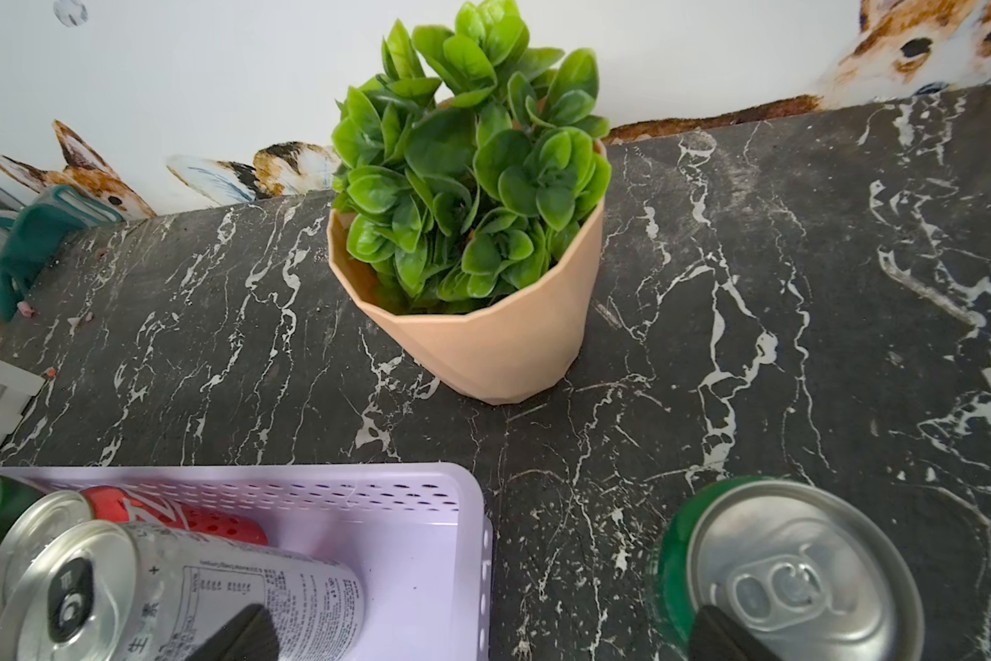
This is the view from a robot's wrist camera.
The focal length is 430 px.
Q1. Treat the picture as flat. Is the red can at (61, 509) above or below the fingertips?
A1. Above.

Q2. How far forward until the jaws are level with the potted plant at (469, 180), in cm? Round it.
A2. 13 cm.

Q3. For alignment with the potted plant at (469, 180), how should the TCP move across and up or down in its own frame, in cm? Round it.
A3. Left 1 cm, up 8 cm.

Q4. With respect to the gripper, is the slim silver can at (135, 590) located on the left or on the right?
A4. Left.

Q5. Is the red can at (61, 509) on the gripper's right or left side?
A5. Left.

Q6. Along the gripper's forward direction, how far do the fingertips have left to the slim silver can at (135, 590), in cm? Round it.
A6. 3 cm.

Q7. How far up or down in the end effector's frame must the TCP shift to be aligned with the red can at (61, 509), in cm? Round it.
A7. Down 5 cm.

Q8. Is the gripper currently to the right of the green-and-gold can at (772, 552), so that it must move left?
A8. No.

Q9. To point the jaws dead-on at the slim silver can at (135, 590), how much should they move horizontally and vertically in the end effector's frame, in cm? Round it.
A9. Left 11 cm, down 3 cm.

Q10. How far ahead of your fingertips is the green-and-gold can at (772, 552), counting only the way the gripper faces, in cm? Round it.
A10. 3 cm.

